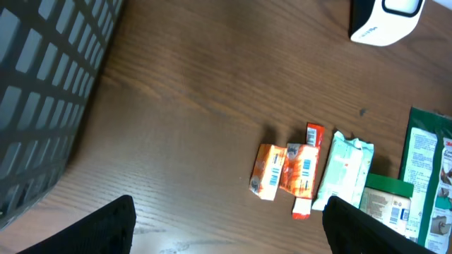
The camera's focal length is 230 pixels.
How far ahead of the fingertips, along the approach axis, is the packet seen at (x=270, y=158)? 193 mm
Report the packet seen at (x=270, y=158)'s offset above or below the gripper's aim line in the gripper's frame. down: 104 mm
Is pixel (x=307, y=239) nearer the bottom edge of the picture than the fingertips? yes
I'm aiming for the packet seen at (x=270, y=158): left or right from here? right
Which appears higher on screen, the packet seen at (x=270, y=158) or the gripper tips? the packet seen at (x=270, y=158)
